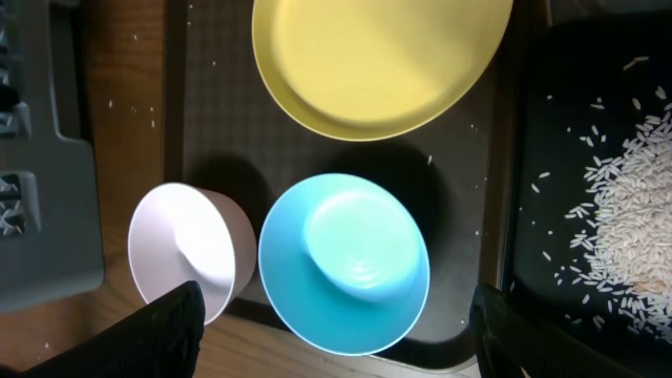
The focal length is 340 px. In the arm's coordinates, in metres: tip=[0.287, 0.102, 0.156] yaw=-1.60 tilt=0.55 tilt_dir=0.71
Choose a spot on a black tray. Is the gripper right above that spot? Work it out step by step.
Black tray: pixel (586, 48)
Going straight down, the gripper lands at: (417, 232)
Offset right in the picture ~ 0.098 m
Offset up in the picture ~ 0.117 m
Picture right, in the arm's axes = (cos(yaw), sin(yaw)) = (cos(-1.60), sin(-1.60)) = (-0.029, -1.000)
Picture up, in the arm's axes = (-sin(yaw), cos(yaw)) = (1.000, -0.029)
Move = offset right * picture right + offset up * picture up = 0.098 * (-0.029, -1.000) + 0.117 * (1.000, -0.029) = (0.114, -0.101) m
Goal = tip + move = (0.287, 0.102) + (0.114, -0.101) = (0.401, 0.001) m
Length of the move = sqrt(0.114**2 + (-0.101)**2) = 0.152 m
Lined up (within 0.02 m)? 0.152 >= 0.02, so no
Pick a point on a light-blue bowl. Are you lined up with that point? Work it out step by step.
Light-blue bowl: pixel (343, 261)
Going straight down, the gripper lands at: (417, 232)
Offset right in the picture ~ -0.059 m
Offset up in the picture ~ -0.029 m
Picture right, in the arm's axes = (cos(yaw), sin(yaw)) = (cos(-1.60), sin(-1.60)) = (-0.029, -1.000)
Picture up, in the arm's axes = (-sin(yaw), cos(yaw)) = (1.000, -0.029)
Move = offset right * picture right + offset up * picture up = -0.059 * (-0.029, -1.000) + (-0.029) * (1.000, -0.029) = (-0.027, 0.060) m
Goal = tip + move = (0.287, 0.102) + (-0.027, 0.060) = (0.260, 0.162) m
Length of the move = sqrt((-0.027)**2 + 0.060**2) = 0.066 m
Lined up (within 0.02 m)? 0.066 >= 0.02, so no
